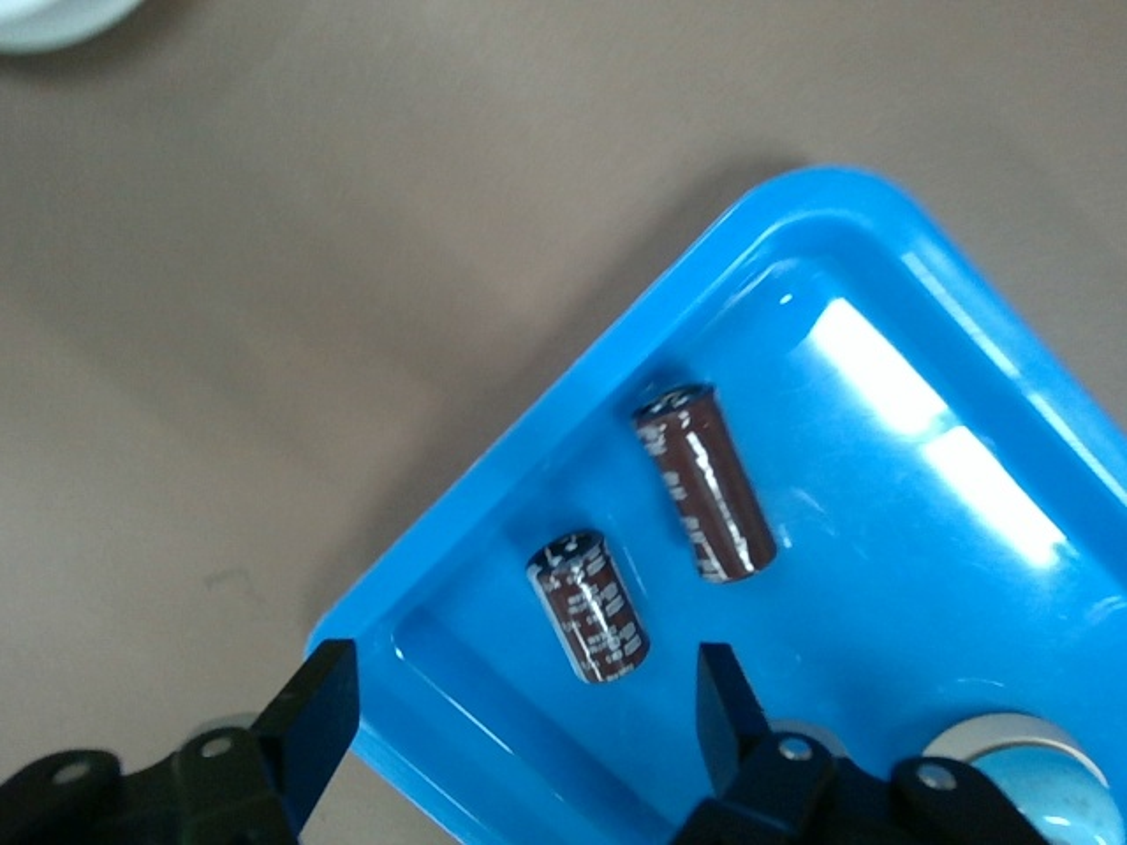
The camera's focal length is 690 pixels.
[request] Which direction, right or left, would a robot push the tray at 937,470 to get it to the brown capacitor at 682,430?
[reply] left
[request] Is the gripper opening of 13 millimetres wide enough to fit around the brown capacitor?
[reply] no
